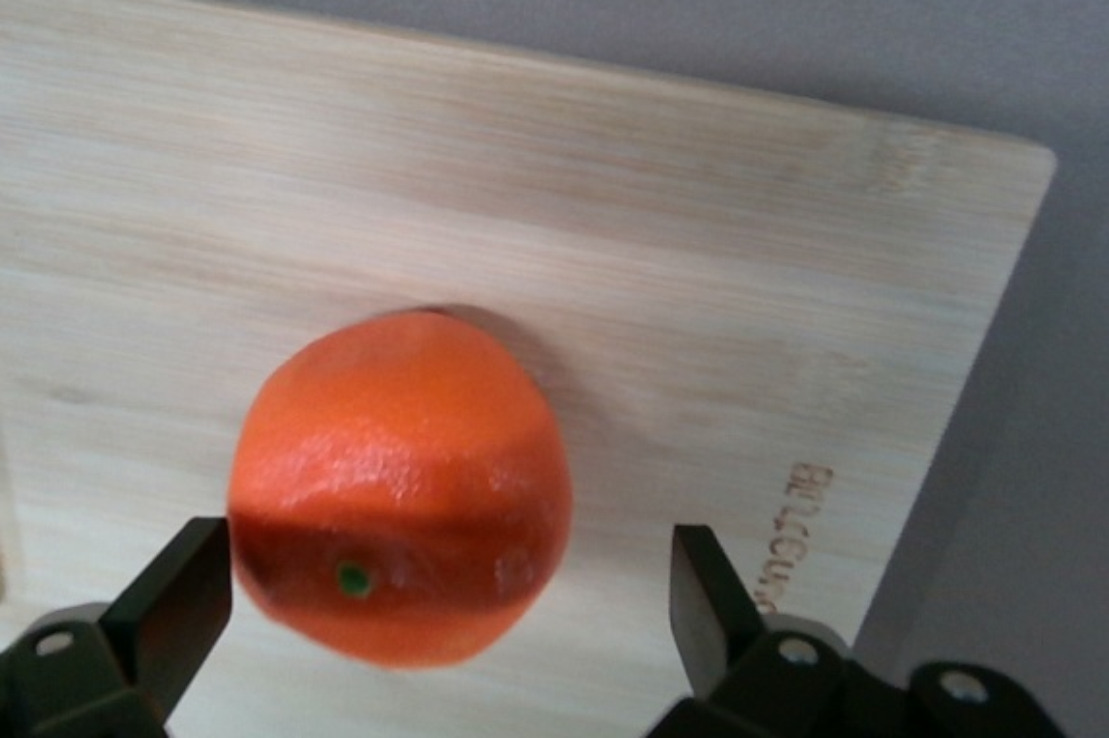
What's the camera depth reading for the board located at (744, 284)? 6.8 in
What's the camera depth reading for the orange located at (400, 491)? 5.5 in
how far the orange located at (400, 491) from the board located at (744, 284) 3.6 in
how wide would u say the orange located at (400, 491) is 2.7 in
